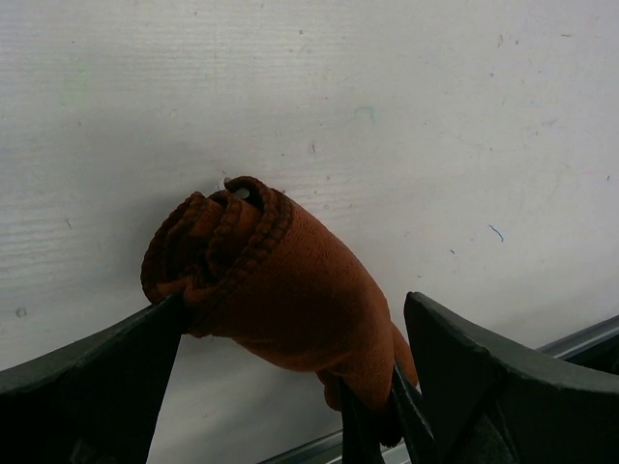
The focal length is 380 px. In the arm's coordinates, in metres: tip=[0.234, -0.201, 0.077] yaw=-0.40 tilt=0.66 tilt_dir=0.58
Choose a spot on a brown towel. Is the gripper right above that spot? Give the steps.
Brown towel: at (265, 279)
Where the gripper would land: (294, 297)
Gap right in the picture ≈ -0.014 m
Gap up in the picture ≈ 0.012 m
Picture right, in the arm's axes = (cos(yaw), sin(yaw)) = (cos(-0.40), sin(-0.40)) = (0.921, -0.389)
Picture up, in the arm's axes = (-sin(yaw), cos(yaw)) = (0.389, 0.921)
Move = gap right × picture right + gap up × picture up = -0.014 × (0.921, -0.389) + 0.012 × (0.389, 0.921) = (-0.008, 0.016) m
Target = tip + move = (0.234, -0.201) + (-0.008, 0.016) = (0.226, -0.185) m
Length of the move = √((-0.008)² + 0.016²) = 0.018 m
Lined up (within 0.02 m)? 0.018 < 0.02, so yes
